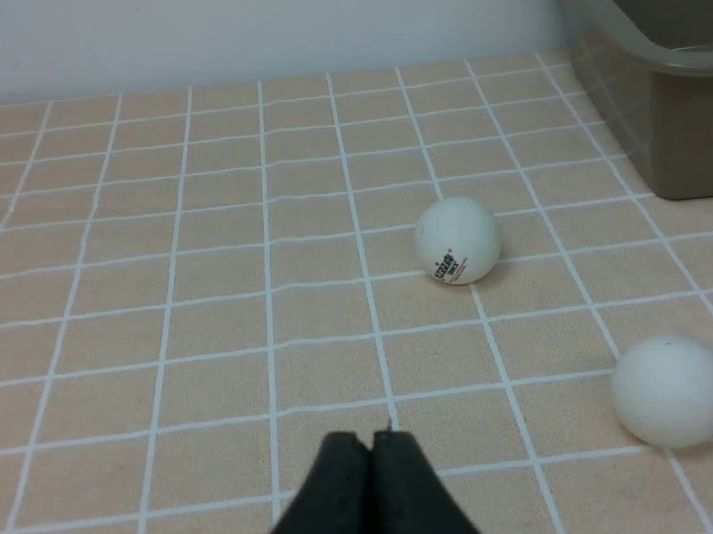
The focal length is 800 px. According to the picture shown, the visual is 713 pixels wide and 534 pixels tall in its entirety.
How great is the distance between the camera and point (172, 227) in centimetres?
43.3

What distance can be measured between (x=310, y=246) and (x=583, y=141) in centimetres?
17.8

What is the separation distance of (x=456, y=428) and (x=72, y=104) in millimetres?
388

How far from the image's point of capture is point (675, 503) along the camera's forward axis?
0.28 metres

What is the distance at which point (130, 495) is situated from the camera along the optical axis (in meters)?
0.29

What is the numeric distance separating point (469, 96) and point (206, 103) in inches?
6.96

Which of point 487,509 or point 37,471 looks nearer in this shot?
point 487,509

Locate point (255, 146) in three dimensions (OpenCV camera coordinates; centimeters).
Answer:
(-6.2, -7.4, 49.8)

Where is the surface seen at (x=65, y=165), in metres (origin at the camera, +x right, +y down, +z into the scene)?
(-0.179, -0.063, 0.497)

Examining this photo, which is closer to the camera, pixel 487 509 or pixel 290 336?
pixel 487 509

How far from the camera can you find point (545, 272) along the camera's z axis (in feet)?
1.25

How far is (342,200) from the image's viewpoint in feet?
1.45

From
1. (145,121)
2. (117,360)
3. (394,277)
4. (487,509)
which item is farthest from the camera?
(145,121)

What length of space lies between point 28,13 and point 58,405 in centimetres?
32.1

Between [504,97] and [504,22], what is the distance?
0.07 m

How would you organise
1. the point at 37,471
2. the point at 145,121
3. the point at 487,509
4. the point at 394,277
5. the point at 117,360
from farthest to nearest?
the point at 145,121
the point at 394,277
the point at 117,360
the point at 37,471
the point at 487,509

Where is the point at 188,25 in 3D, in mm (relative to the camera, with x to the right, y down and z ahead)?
(-114, -164, 553)

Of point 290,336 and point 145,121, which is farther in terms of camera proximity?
point 145,121

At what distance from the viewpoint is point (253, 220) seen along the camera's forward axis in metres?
0.43

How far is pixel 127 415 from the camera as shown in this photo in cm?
32.7

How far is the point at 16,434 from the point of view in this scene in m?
0.32

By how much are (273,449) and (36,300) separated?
0.520 ft

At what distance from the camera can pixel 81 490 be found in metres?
0.30
